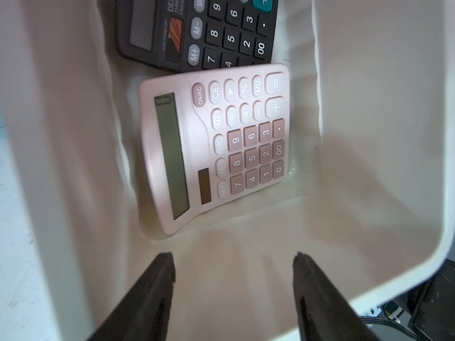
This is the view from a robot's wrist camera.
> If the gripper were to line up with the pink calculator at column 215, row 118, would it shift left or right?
Left for the pink calculator.
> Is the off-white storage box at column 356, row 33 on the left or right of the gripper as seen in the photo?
Confirmed: right.
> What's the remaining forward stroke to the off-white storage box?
Roughly 151 mm ahead of the tips.
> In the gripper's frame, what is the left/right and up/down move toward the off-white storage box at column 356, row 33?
It's 106 mm right and 72 mm up in the gripper's frame.
